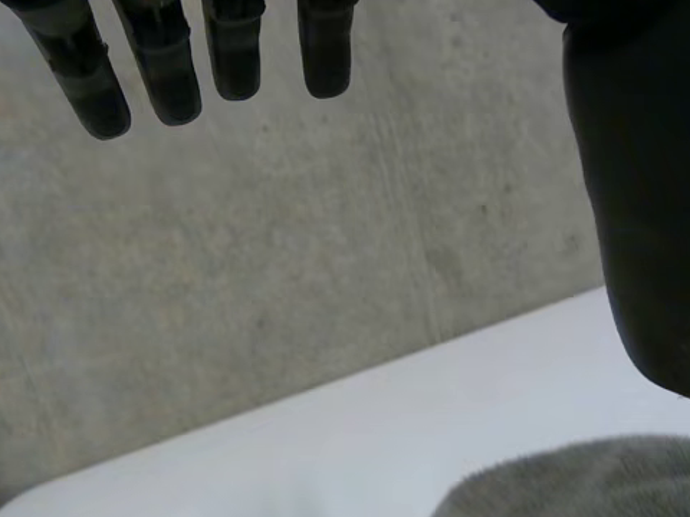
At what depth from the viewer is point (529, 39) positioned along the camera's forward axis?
0.691 meters

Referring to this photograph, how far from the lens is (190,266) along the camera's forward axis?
25.61 inches

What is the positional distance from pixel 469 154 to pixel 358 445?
0.375m

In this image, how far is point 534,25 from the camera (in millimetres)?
690

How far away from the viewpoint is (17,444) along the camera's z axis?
64.1cm

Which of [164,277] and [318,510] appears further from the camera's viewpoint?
[164,277]

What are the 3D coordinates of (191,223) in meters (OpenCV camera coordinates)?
(-0.174, -0.040, 0.644)

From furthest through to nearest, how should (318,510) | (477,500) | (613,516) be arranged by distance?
(318,510) > (477,500) > (613,516)

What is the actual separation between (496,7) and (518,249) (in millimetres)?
295

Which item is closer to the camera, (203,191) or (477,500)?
(477,500)

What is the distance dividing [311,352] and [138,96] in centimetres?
35.3

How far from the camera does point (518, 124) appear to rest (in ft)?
2.318

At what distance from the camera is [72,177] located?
61.0 centimetres

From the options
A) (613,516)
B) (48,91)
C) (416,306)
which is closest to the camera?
(613,516)

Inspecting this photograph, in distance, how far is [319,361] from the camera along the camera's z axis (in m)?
0.702

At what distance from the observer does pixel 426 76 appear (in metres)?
0.674

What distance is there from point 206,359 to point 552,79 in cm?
54.7

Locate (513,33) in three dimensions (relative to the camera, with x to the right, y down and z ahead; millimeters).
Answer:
(203, -271, 687)

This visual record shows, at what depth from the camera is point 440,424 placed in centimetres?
54.4

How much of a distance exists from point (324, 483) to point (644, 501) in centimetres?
29.5

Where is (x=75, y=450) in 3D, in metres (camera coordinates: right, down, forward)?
(-0.319, 0.227, 0.655)

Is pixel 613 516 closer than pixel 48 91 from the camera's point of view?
Yes

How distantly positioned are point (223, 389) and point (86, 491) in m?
0.182
